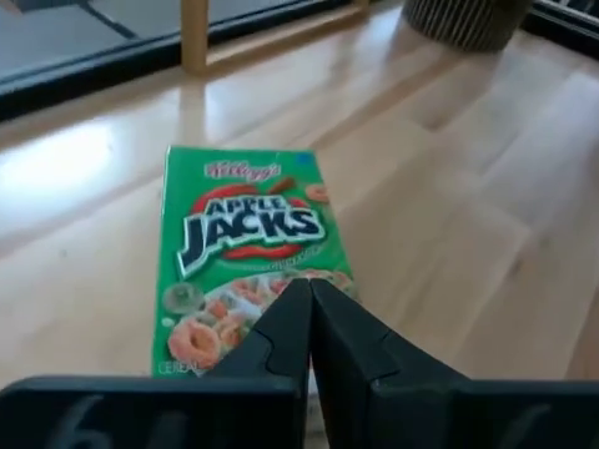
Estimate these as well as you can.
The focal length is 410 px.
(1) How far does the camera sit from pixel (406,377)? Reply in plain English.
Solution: The distance between the lens and pixel (406,377) is 5.9 cm.
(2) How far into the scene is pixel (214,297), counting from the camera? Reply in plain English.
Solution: Pixel (214,297) sits 16.5 cm from the camera.
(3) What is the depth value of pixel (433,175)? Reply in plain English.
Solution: Seen from the camera, pixel (433,175) lies at a depth of 29.3 cm.
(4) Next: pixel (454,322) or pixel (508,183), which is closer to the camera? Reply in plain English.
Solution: Depth-wise, of pixel (454,322) and pixel (508,183), the nearer is pixel (454,322).
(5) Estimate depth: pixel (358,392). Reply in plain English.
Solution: In this image, the depth of pixel (358,392) is roughly 6.4 cm.
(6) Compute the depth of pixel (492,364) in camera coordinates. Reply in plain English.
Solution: Pixel (492,364) has a depth from the camera of 19.4 cm.
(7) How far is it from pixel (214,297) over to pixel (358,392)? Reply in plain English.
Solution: As the crow flies, pixel (214,297) to pixel (358,392) is 11.1 cm.
